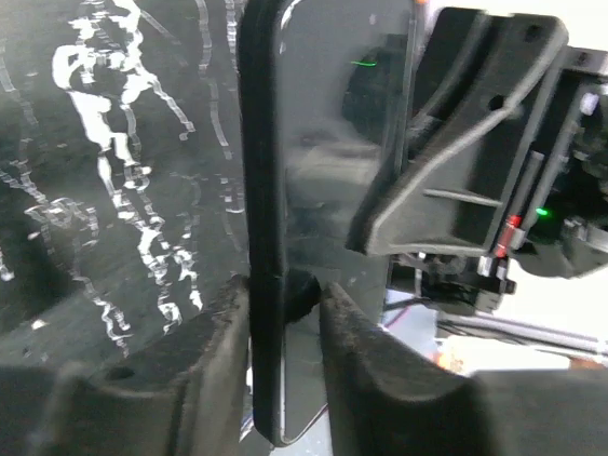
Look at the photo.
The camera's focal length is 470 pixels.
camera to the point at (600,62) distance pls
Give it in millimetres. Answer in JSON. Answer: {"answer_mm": 189}
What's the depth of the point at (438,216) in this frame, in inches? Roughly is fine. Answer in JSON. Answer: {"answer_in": 8}
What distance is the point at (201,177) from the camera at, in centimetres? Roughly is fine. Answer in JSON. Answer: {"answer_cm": 30}
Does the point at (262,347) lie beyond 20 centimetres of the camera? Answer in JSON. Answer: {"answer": false}
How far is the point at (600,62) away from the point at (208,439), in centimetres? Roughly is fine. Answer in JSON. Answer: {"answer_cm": 20}
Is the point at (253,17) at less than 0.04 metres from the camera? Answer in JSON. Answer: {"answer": false}
